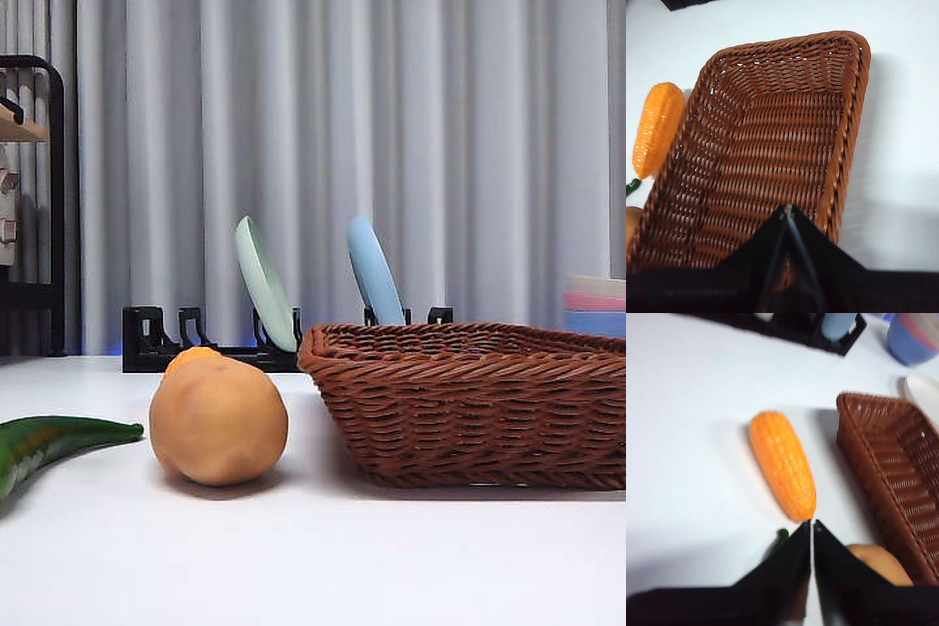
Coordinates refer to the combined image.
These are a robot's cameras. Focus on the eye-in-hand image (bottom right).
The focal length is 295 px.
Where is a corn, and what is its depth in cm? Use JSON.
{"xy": [782, 463], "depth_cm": 31.5}
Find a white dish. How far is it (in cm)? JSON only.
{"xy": [938, 404], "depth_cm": 71.1}
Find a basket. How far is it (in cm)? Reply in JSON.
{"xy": [925, 502], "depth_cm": 45.0}
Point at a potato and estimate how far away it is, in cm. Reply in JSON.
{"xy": [879, 564], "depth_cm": 27.7}
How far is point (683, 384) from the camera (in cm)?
36.1
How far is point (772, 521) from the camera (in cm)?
31.9
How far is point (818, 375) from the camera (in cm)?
53.1
